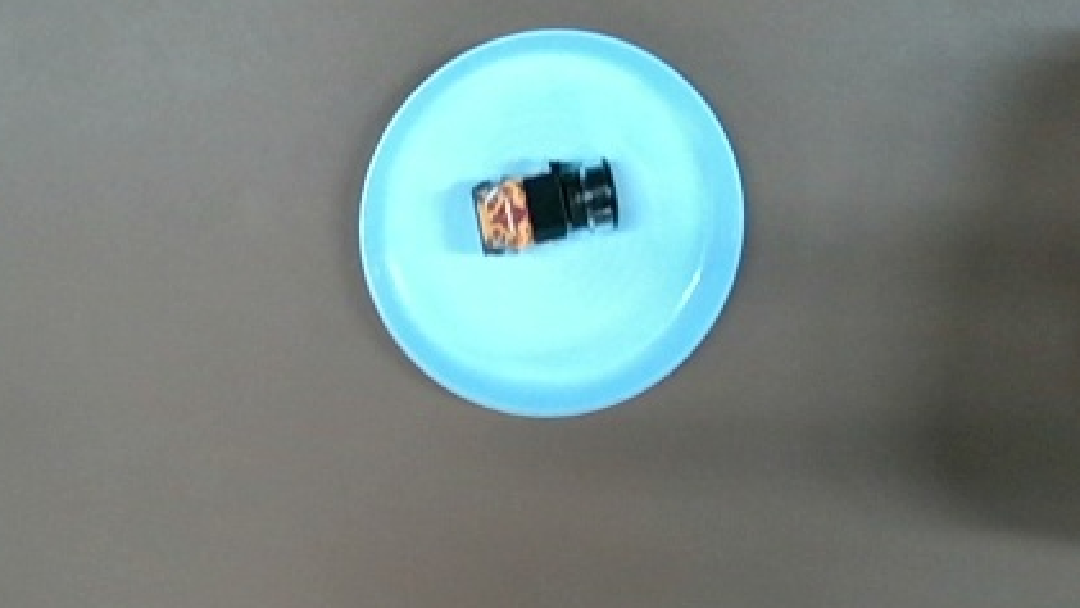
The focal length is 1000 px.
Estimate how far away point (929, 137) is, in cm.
48.2
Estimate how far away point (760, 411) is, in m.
0.521
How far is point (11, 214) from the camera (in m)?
0.508
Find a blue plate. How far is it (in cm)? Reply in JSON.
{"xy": [573, 324], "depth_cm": 50.8}
